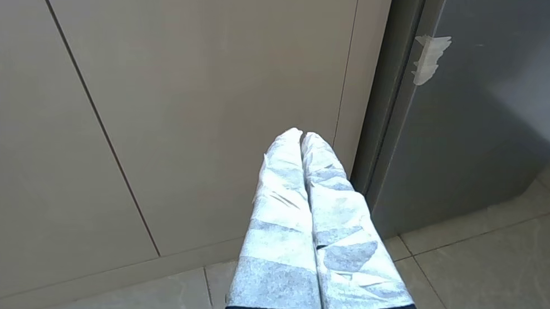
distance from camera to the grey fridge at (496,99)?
Approximately 738 mm
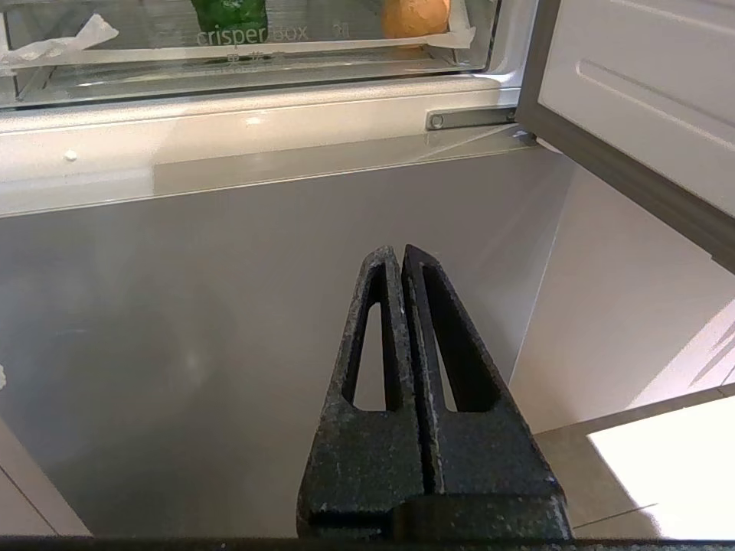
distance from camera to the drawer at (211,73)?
Approximately 420 mm
